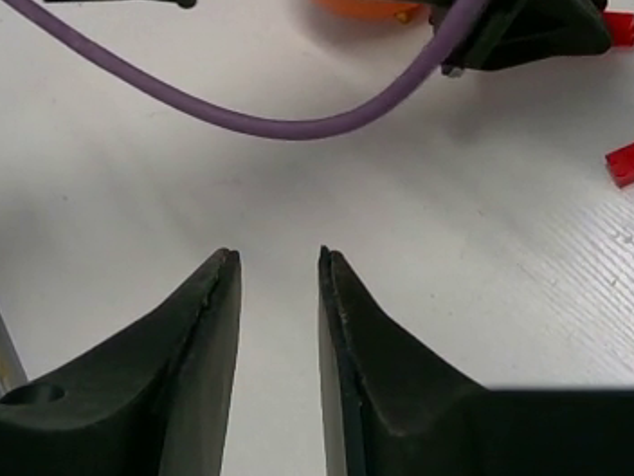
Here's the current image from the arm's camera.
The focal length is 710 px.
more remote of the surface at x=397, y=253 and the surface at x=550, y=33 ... the surface at x=397, y=253
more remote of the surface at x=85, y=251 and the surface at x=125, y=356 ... the surface at x=85, y=251
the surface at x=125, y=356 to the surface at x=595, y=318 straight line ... 0.296 m
